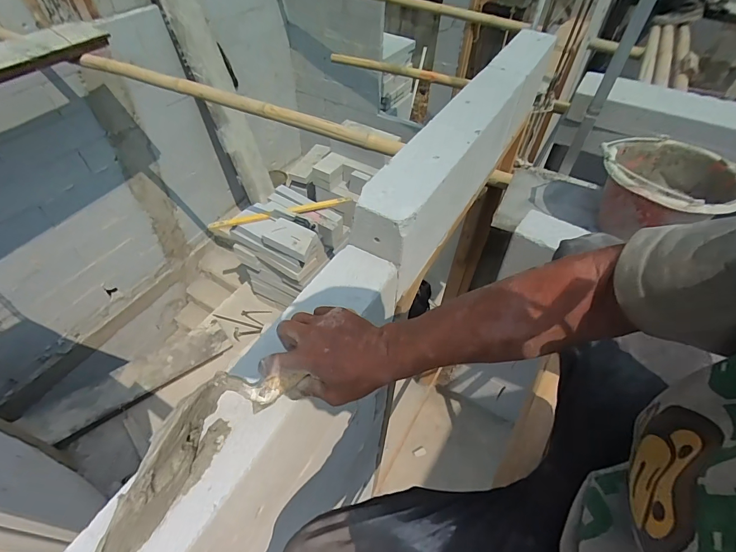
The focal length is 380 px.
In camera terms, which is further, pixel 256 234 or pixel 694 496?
pixel 256 234

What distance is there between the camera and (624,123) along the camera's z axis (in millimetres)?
1242

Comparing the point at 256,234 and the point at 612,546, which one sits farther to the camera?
the point at 256,234

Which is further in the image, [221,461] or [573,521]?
[221,461]

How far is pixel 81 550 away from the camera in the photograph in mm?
364

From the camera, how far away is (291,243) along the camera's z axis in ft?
8.144

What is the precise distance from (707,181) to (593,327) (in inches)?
38.28

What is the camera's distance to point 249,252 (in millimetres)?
2846

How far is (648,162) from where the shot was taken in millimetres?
1005

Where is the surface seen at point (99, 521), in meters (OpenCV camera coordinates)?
(-0.265, 0.241, 0.381)

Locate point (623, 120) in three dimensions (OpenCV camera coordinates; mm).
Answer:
(832, -506, 1238)

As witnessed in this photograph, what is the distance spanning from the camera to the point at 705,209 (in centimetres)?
81.2

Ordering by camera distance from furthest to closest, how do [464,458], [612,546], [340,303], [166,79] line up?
[464,458], [166,79], [340,303], [612,546]

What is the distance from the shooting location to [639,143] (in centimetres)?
97.8

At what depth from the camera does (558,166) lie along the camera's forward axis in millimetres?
1402

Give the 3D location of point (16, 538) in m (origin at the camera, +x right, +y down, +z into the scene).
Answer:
(-1.023, 0.761, 1.125)

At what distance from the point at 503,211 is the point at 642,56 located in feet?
6.005

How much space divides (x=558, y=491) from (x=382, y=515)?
20.4 centimetres

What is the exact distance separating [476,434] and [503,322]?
2.474 metres

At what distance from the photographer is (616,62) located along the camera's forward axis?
1113 mm

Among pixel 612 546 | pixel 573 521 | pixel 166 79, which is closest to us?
pixel 612 546

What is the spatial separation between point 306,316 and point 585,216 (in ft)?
3.237

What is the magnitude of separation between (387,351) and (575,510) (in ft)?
0.741
